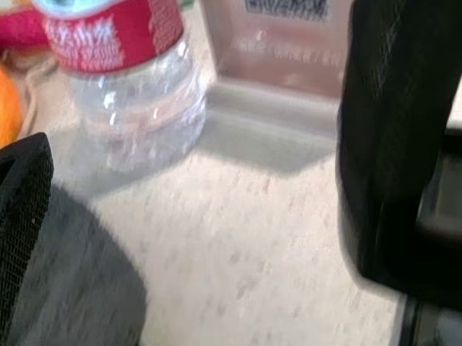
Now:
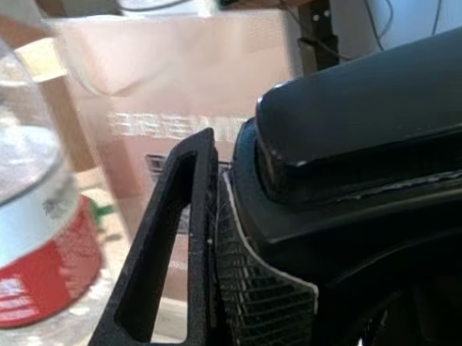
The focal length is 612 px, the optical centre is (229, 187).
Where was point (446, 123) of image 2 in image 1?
moved
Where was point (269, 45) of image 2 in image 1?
out of view
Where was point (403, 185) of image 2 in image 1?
moved
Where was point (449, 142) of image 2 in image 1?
moved
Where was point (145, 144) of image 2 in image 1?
out of view
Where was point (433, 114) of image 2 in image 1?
out of view
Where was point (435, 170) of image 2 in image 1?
moved
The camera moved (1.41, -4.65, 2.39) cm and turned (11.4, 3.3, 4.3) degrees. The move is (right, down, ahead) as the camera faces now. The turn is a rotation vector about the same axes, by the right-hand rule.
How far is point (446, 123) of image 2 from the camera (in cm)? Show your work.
Same point in image 1: it moved, so can't triangulate
Estimated depth ~ 7.2 cm
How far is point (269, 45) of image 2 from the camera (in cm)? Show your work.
Same point in image 1: out of view, so can't triangulate
Estimated depth ~ 20.4 cm
